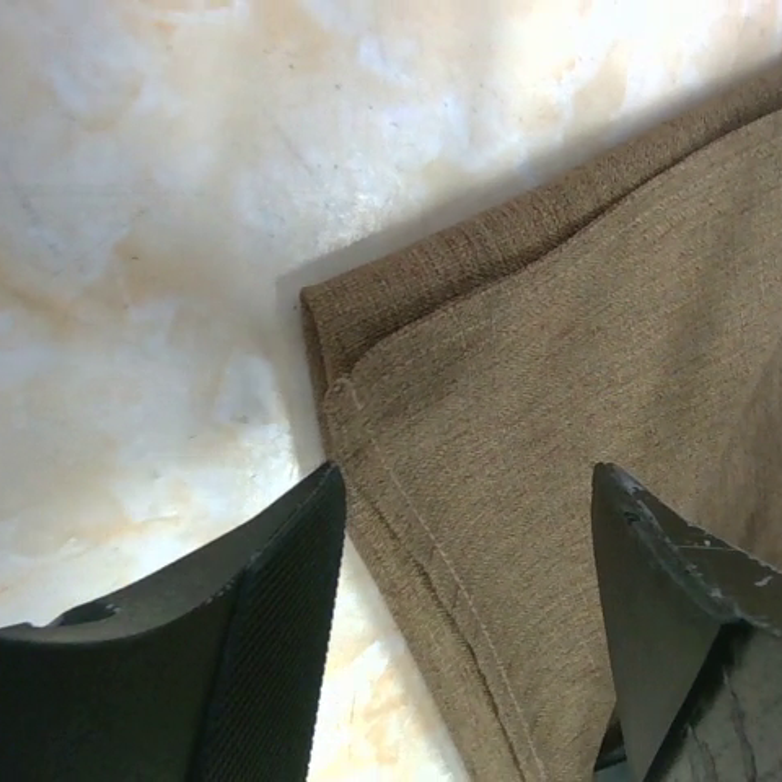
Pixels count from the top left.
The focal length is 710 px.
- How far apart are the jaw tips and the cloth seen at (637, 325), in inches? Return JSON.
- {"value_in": 3.3}
